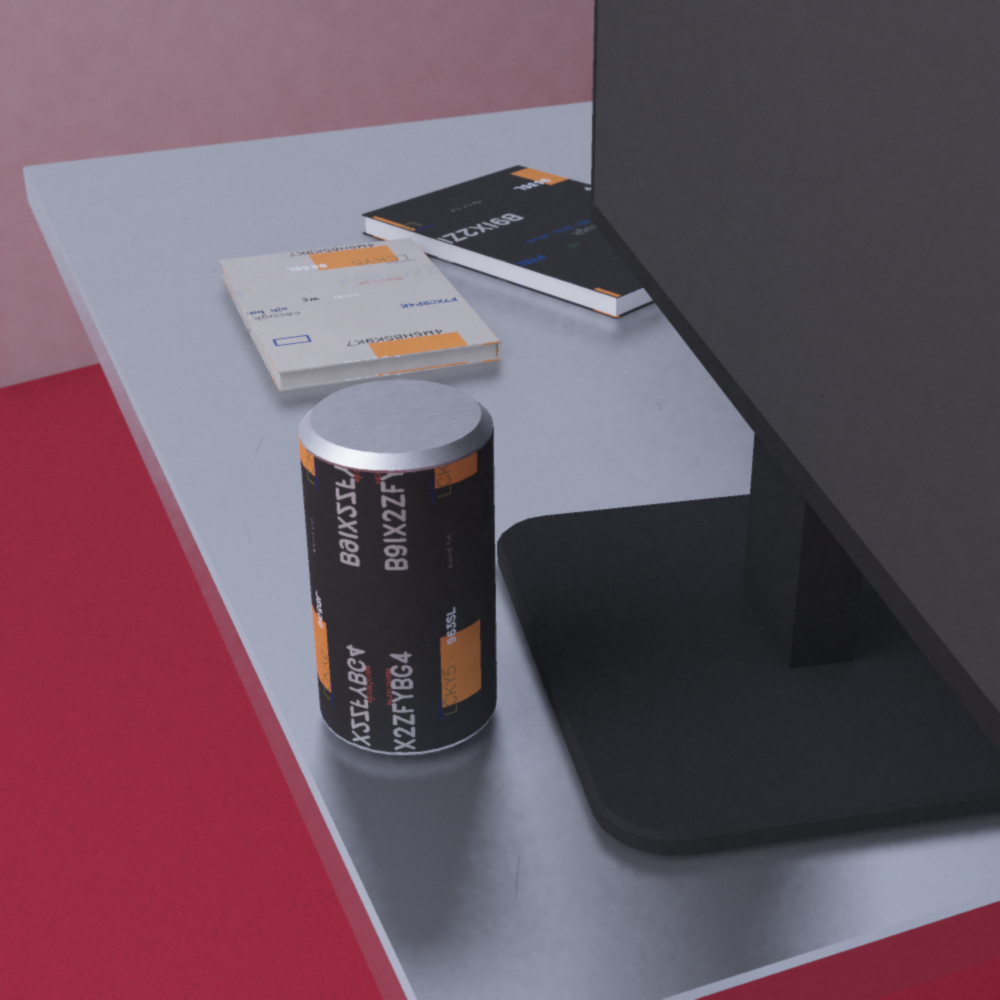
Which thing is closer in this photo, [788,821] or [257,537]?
[788,821]

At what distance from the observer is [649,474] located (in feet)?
2.479

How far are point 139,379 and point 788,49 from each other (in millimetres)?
463

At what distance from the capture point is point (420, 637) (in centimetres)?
53.8

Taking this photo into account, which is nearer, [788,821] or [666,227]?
[788,821]

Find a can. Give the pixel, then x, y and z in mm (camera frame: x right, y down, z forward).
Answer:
(402, 564), at (-32, 21, 523)

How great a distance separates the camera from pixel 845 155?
0.470m

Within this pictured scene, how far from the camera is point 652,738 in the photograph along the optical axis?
1.830 feet

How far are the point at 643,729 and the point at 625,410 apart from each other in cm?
28.7

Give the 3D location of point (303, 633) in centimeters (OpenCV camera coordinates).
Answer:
(-7.9, 5.4, 63.7)

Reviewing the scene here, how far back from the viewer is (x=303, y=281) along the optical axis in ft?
3.139

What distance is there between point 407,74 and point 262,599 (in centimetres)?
267.8

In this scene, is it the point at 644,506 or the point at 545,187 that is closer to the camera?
the point at 644,506

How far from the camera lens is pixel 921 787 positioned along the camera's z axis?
533 millimetres

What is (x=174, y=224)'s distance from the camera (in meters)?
1.089

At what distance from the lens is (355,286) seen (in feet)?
3.111

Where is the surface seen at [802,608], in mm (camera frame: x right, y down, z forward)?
(112, 40, 582)

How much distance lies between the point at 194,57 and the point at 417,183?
1.899 metres
